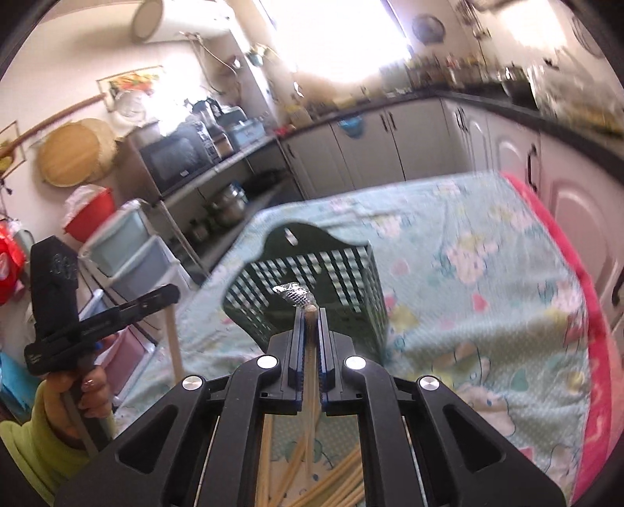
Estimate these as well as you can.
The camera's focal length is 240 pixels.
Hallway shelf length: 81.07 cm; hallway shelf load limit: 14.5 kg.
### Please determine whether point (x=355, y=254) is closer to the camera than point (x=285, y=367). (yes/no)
No

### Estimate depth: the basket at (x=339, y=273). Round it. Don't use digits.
Twenty-seven centimetres

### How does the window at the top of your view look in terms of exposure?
Overexposed, blown out to white

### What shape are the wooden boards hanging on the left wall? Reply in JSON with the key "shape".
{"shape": "round"}

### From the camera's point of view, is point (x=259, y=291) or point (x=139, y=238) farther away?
Point (x=139, y=238)

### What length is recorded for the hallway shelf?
81.07 cm

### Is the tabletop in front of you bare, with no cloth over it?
No, it is covered with a patterned cloth.

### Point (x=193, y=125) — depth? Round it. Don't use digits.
One hundred five centimetres

